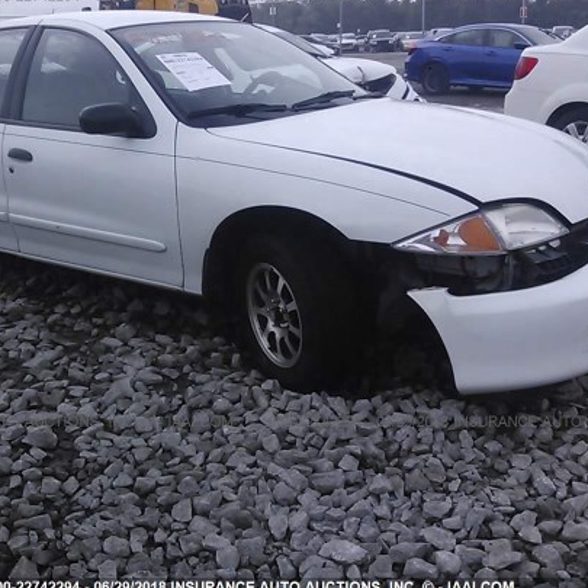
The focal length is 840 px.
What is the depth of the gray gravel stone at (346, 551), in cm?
248.8
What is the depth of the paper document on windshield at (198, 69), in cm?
399.8
